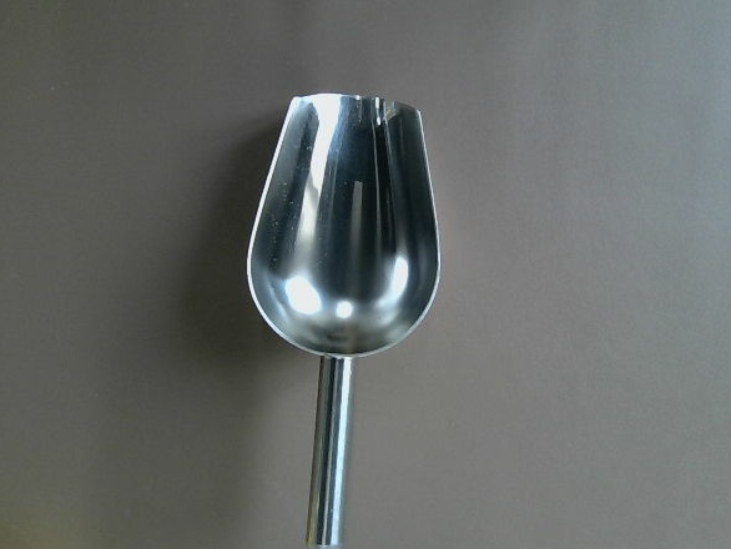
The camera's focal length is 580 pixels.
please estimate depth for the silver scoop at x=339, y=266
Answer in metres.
approximately 0.289 metres
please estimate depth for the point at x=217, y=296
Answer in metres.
approximately 0.332 metres
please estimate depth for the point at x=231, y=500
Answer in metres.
approximately 0.335 metres
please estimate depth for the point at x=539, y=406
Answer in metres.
approximately 0.333 metres
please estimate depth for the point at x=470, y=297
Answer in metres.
approximately 0.332 metres
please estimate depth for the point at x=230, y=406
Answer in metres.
approximately 0.334 metres
